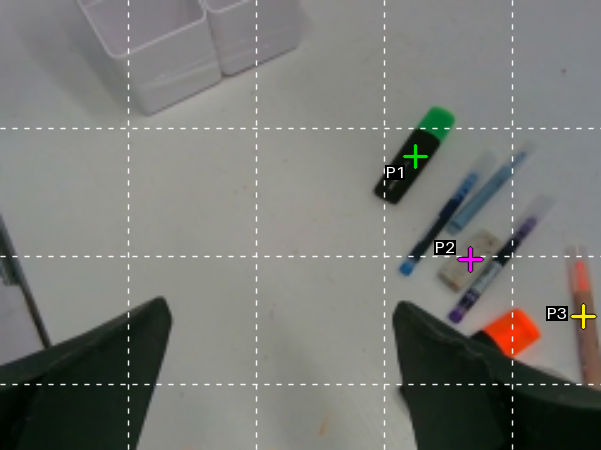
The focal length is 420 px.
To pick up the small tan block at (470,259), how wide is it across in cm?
To fit around the small tan block at (470,259), the fingers should spread 2.1 cm.
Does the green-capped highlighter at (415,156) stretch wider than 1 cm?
Yes.
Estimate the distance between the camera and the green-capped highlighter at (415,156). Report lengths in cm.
Measured from the camera, the green-capped highlighter at (415,156) is 36.3 cm away.
